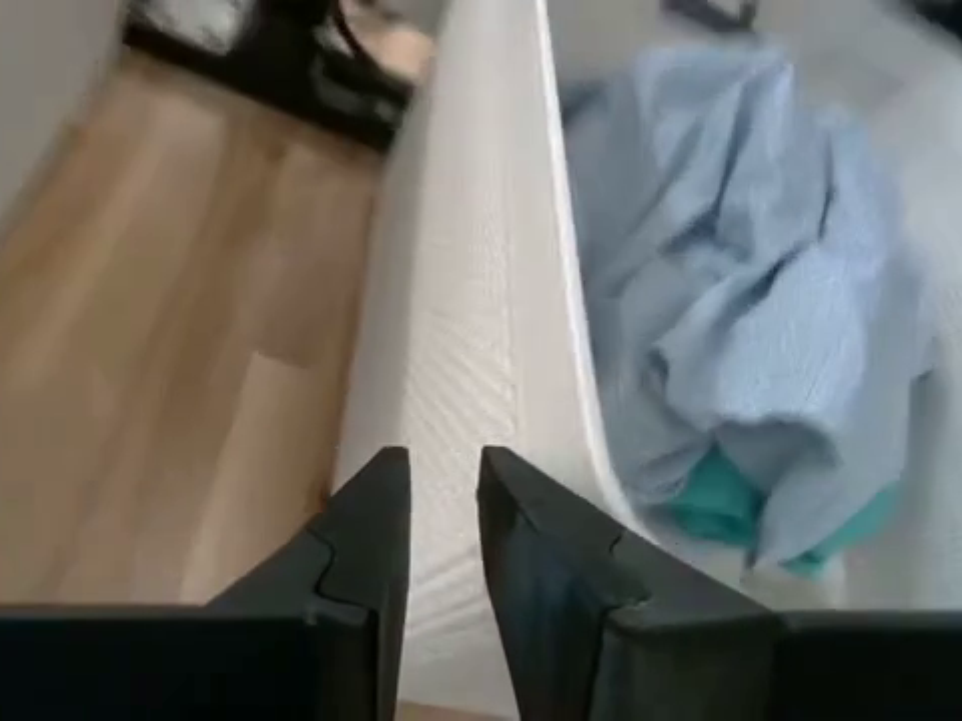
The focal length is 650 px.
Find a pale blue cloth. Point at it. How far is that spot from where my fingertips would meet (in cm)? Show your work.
Where the fingertips would meet: at (451, 479), depth ≈ 11.0 cm
Pale blue cloth: at (748, 263), depth ≈ 28.1 cm
Ahead = object depth - fingertip depth = 28.1 - 11.0 = 17.1 cm
Right of the fingertips ≈ 14.6 cm
Down from the fingertips ≈ -6.4 cm
Straight-line distance = √(ahead² + right² + down²) = √(17.1² + 14.6² + (-6.4)²) = 23.4 cm
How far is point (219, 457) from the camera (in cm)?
30.8
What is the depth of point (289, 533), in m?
0.302
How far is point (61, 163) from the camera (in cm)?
35.9
